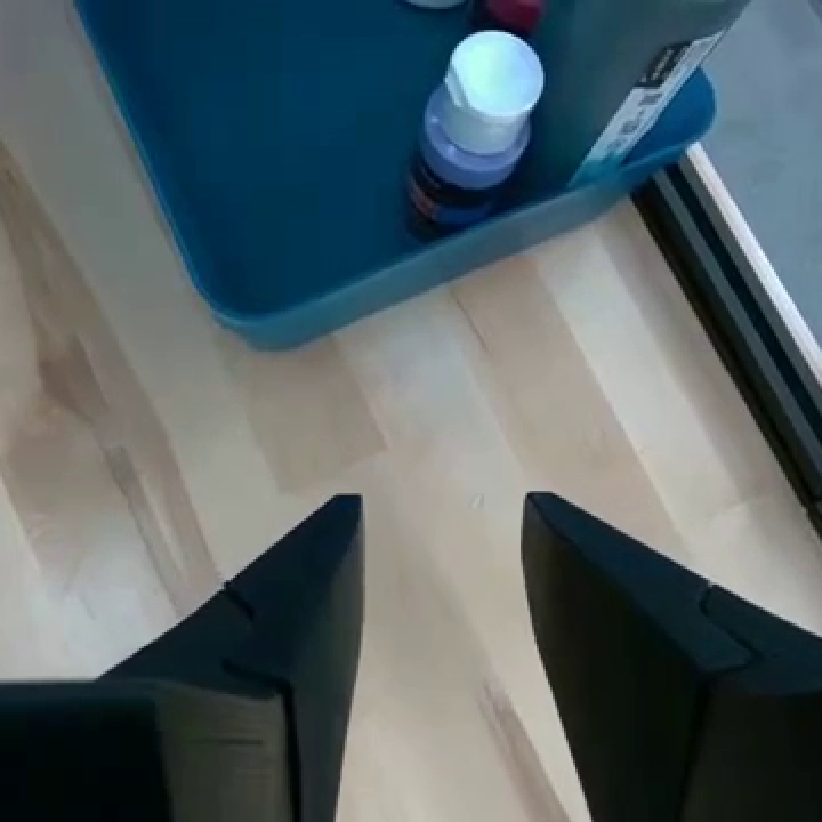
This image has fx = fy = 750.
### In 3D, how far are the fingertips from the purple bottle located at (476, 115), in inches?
Approximately 5.5 in.

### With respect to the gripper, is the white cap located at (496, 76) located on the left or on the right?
Right.

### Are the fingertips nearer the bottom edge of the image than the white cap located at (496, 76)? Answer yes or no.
Yes.

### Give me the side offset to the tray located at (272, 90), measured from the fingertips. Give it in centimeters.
5.9 cm left.

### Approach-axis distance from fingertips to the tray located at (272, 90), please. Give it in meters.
Approximately 0.239 m.

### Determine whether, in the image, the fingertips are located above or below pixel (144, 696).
Above.

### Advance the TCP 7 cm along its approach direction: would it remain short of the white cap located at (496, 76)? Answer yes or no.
Yes.

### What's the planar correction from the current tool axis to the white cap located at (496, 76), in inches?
0.7 in right, 2.7 in up.

